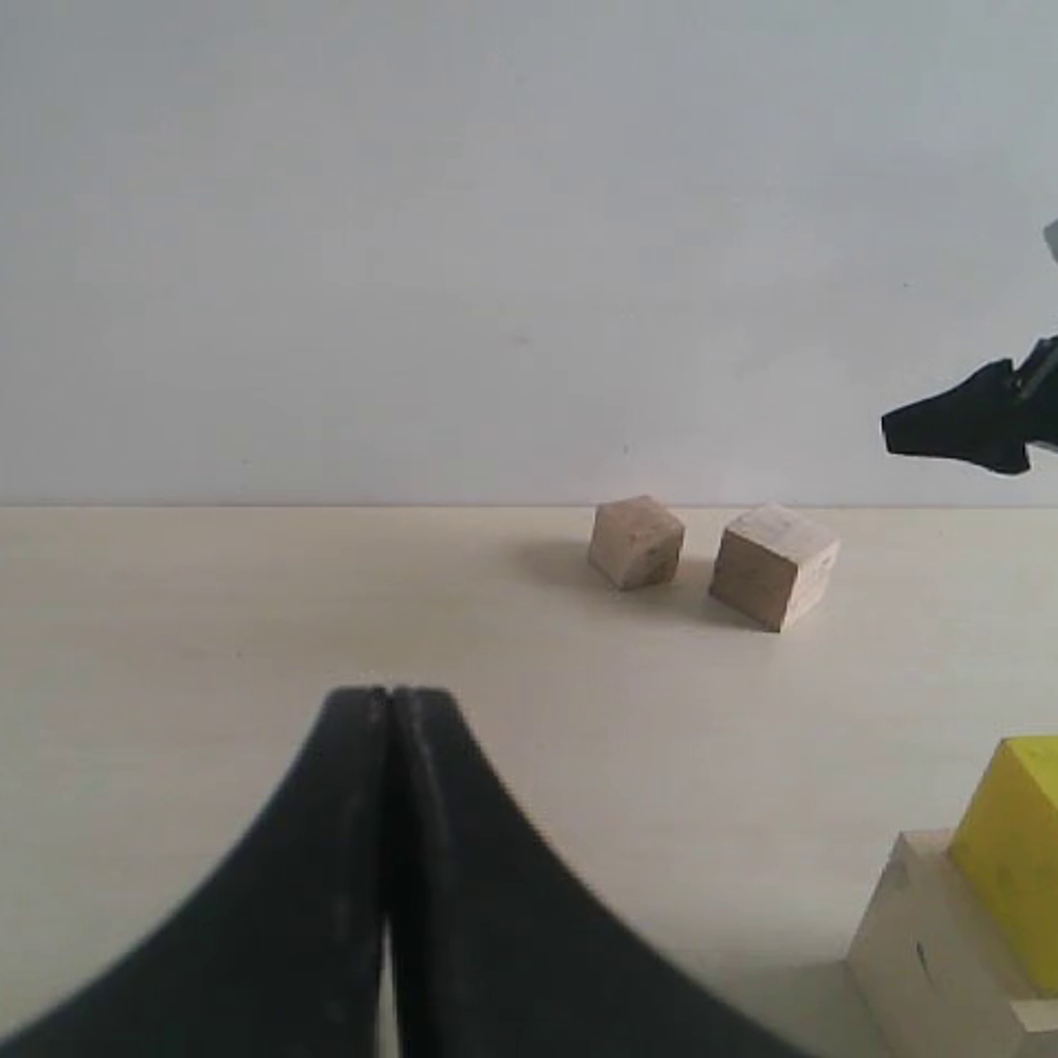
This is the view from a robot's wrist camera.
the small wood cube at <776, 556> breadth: 7.2 centimetres
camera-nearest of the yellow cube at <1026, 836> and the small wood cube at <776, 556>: the yellow cube
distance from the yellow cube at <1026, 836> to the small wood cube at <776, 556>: 27.8 centimetres
